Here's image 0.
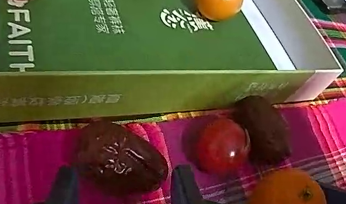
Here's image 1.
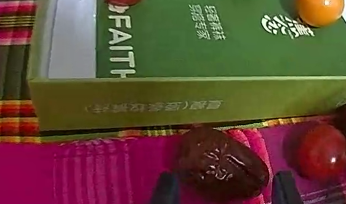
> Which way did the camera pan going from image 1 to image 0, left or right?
right
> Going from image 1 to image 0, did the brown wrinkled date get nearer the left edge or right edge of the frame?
left edge
